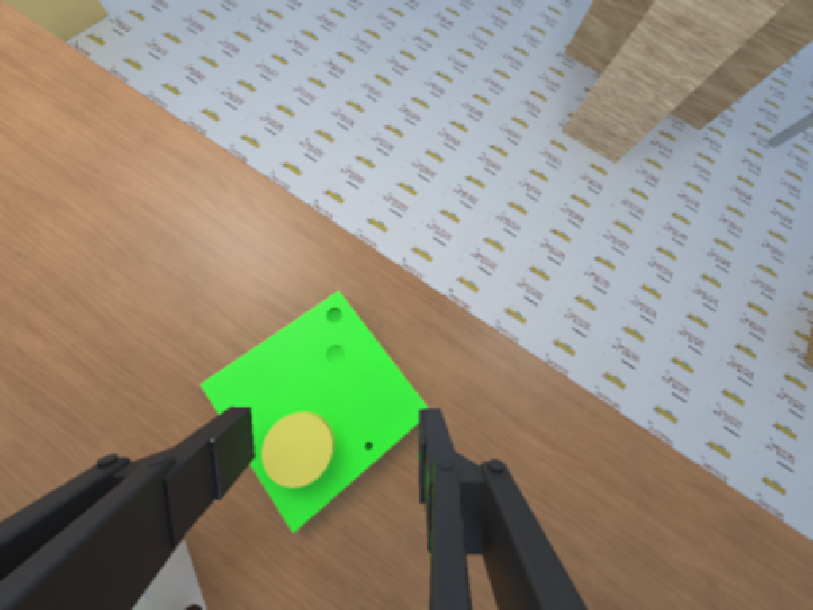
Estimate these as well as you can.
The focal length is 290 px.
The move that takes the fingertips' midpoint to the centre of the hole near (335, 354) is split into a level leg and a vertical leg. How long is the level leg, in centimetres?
Approximately 5 cm

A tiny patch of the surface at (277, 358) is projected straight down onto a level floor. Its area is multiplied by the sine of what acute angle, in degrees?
Approximately 90°

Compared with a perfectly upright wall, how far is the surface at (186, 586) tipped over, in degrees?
Approximately 0°

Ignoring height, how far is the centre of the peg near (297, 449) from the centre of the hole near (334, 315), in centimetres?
Approximately 10 cm

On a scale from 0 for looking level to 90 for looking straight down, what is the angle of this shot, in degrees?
Approximately 73°

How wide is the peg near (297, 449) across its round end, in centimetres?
Approximately 5 cm

